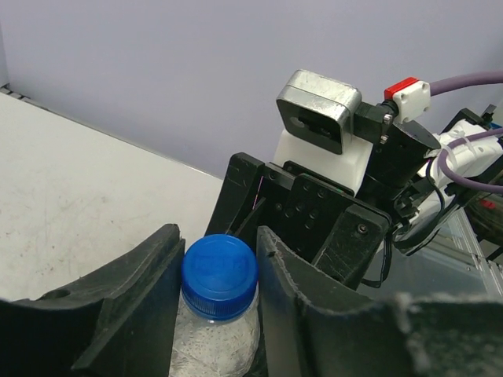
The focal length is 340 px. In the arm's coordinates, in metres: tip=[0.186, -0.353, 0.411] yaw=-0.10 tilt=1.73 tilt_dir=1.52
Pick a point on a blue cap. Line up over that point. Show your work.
Blue cap: pixel (218, 267)
Where the gripper would land: below the picture
Offset right in the picture ≈ 0.000 m
Offset up in the picture ≈ -0.025 m (measured in the arm's xy plane; from this camera angle, the point appears above the landing spot)
Picture right, in the arm's axes = (cos(yaw), sin(yaw)) = (cos(-0.10), sin(-0.10)) = (0.995, -0.100)
Picture up, in the arm's axes = (-sin(yaw), cos(yaw)) = (0.100, 0.995)
Move = offset right × picture right + offset up × picture up = 0.000 × (0.995, -0.100) + (-0.025) × (0.100, 0.995) = (-0.003, -0.025) m
Target = tip + move = (0.186, -0.353) + (-0.003, -0.025) = (0.183, -0.378) m
Length of the move = √((-0.003)² + (-0.025)²) = 0.025 m
Lined up before moving (within 0.02 m)? 0.025 ≥ 0.02, so no
